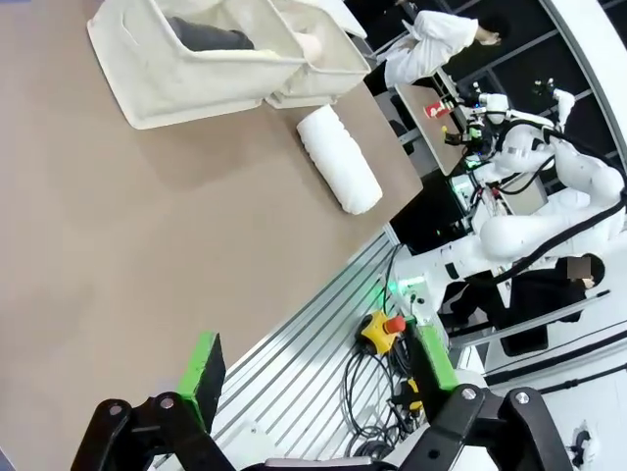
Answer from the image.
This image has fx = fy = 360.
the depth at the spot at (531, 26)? 3.176 metres
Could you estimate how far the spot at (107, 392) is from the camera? 0.275 metres
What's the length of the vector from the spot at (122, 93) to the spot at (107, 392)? 0.357 metres
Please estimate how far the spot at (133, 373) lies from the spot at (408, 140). 1.970 metres
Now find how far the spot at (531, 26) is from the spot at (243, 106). 4.510 metres
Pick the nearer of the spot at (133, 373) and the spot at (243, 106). the spot at (133, 373)
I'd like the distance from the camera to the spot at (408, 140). 1.984 metres
